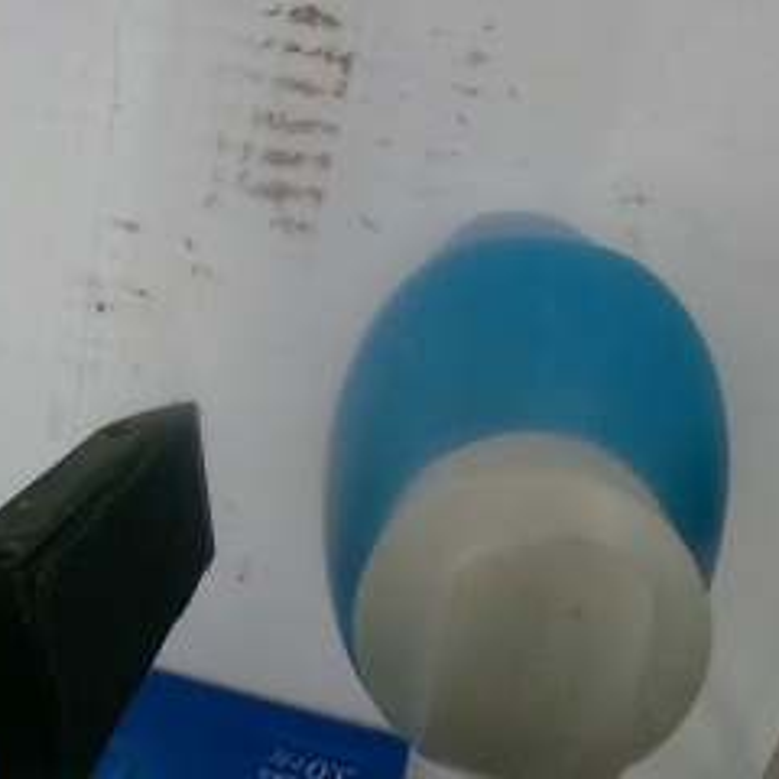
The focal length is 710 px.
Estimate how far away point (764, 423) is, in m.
0.246
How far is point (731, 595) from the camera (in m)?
0.262
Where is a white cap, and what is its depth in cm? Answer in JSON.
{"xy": [530, 628], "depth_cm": 5.4}
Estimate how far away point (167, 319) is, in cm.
25.6
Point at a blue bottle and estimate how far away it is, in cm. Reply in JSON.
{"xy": [530, 469], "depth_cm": 6.4}
